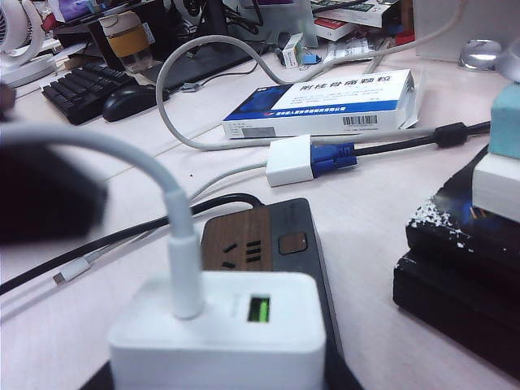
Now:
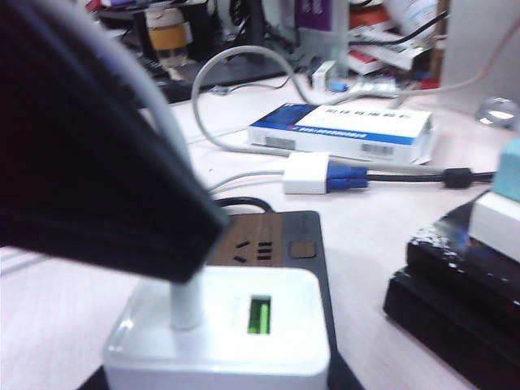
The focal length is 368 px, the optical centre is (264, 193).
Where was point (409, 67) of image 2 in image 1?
[380, 25]
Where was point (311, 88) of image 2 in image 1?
[283, 66]
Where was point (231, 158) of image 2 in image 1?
[210, 159]
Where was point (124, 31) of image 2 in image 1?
[85, 44]
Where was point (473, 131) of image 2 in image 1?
[458, 80]
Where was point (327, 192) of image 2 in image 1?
[314, 177]
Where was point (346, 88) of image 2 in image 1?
[319, 60]
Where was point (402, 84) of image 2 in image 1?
[376, 43]
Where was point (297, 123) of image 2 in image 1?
[273, 108]
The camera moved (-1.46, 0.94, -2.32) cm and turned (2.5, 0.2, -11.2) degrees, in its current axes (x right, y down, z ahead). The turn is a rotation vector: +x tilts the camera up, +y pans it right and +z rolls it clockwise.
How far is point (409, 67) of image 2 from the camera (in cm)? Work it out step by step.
Match in image 1: (380, 25)
Lens distortion: small
With the camera's turn undone = (380, 25) rotated by (-2.5, -0.2, 11.2) degrees = (405, 69)
Shift in x = 405 - 409 = -4 px, too small to triangulate
Depth by eye ≈ 58.1 cm
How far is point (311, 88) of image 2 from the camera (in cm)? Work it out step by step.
Match in image 1: (283, 66)
Lens distortion: small
With the camera's turn undone = (283, 66) rotated by (-2.5, -0.2, 11.2) degrees = (304, 90)
Shift in x = 304 - 311 = -7 px, too small to triangulate
Depth by eye ≈ 65.0 cm
